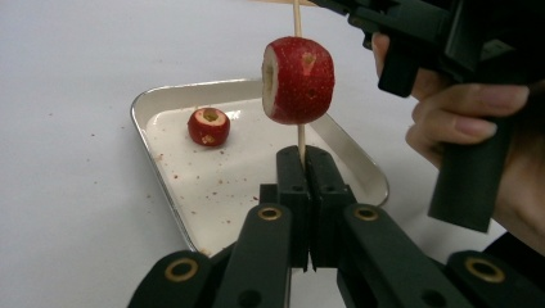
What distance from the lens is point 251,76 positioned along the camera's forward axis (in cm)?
29.0

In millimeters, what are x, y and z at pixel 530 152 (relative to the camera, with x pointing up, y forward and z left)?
(1, 129, -121)

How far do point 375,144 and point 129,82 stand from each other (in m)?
0.227

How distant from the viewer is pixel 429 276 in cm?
4.8

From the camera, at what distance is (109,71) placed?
23.0cm

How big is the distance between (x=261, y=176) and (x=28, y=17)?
0.853 feet

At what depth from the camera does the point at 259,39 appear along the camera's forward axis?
1.188 feet

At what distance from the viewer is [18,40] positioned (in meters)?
0.225

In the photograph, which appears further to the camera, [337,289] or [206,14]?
[206,14]

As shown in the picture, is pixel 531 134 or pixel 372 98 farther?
pixel 372 98

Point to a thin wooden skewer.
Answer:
[300, 136]

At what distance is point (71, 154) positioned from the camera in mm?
166

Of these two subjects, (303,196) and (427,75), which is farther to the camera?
(427,75)

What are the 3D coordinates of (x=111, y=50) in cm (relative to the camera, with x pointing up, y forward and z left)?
(9.3, 25.0, 14.5)

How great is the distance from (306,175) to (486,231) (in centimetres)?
9.1

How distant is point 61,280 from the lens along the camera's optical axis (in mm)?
121

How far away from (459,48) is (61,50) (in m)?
0.283

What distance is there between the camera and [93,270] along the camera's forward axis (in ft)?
0.418

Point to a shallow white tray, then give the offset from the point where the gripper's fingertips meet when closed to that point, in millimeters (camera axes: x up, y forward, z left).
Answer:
(160, 102), offset (45, 93, 93)
